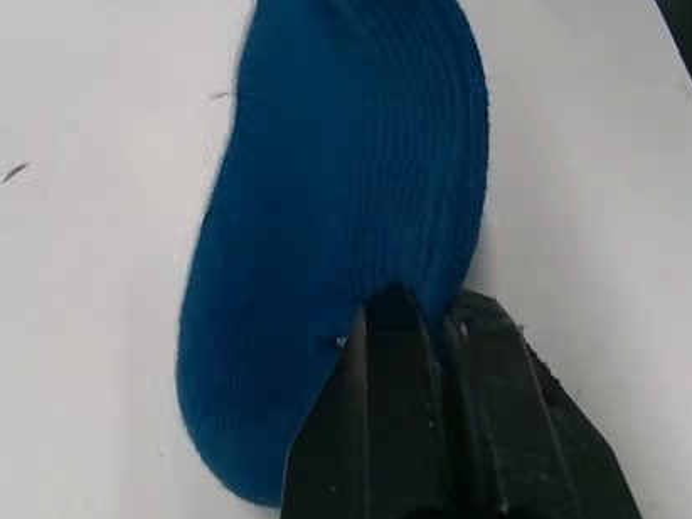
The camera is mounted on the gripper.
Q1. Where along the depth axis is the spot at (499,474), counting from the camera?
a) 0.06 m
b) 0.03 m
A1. a

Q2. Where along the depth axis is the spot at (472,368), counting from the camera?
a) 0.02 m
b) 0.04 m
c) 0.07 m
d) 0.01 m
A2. c

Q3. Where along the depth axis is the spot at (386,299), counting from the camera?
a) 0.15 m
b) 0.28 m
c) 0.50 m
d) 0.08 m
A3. d

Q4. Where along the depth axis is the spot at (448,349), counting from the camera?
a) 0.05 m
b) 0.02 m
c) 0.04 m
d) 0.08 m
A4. d

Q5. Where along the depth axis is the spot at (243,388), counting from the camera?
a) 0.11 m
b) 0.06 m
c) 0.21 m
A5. a

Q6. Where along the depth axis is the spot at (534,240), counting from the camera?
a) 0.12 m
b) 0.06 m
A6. a

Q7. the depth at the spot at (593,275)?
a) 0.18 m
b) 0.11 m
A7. b

